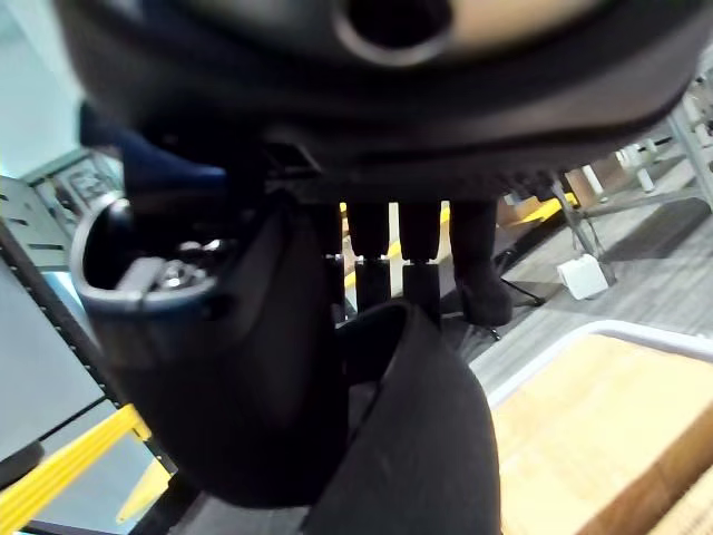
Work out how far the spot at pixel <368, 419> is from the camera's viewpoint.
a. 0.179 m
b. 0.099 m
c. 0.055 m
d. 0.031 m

c.

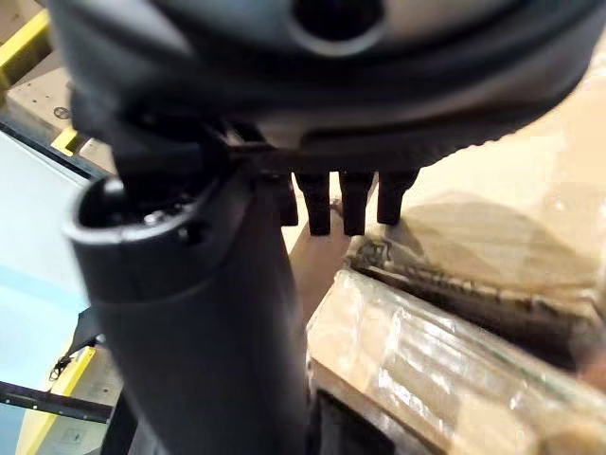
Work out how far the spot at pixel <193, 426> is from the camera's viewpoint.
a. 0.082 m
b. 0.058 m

b.

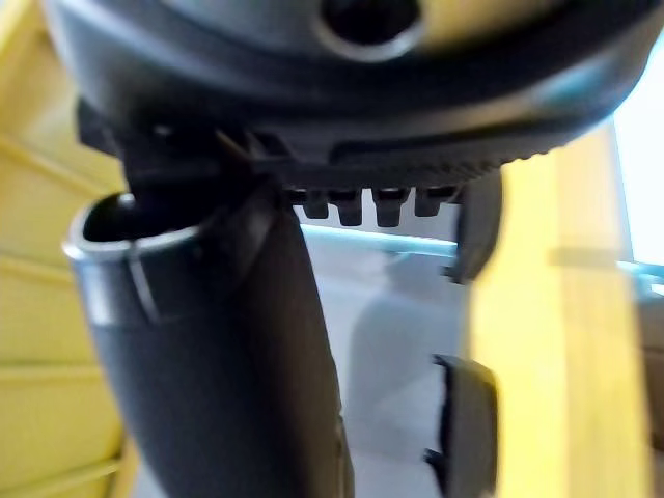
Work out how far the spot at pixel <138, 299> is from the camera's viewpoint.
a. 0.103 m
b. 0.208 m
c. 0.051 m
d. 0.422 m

c.

